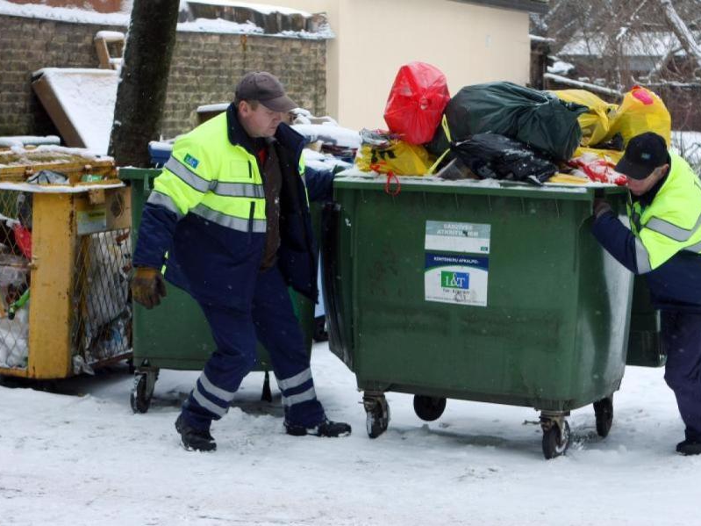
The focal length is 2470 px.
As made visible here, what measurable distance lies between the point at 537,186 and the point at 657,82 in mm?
40882

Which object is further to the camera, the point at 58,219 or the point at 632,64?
the point at 632,64

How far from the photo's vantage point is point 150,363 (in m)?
11.6

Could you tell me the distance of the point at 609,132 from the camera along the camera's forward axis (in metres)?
11.0

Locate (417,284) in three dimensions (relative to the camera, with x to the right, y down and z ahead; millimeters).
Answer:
(277, 91, 10294)

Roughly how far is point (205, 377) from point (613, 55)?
39964 millimetres

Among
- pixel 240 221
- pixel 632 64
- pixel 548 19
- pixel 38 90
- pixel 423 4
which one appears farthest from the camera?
pixel 548 19

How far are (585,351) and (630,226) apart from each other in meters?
0.55

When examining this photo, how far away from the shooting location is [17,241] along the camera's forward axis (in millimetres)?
12135

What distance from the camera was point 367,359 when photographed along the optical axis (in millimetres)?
10597

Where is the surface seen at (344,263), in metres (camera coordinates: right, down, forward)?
(-0.03, 0.00, 10.72)

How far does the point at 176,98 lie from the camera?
1188 inches

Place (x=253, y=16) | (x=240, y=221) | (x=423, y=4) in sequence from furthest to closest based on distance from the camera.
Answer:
(x=423, y=4) → (x=253, y=16) → (x=240, y=221)

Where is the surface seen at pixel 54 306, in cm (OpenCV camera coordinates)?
(-143, 21, 1193)

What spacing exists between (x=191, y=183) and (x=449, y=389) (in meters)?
1.48

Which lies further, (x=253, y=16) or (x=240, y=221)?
(x=253, y=16)

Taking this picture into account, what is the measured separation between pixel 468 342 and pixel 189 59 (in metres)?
20.5

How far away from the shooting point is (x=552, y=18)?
64.3 metres

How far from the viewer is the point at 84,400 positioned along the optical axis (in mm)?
11809

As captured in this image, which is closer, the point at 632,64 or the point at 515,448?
the point at 515,448

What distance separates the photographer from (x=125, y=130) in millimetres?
15598

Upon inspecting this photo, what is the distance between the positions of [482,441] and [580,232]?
1519 millimetres

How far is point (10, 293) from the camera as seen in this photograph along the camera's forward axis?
12.3 m
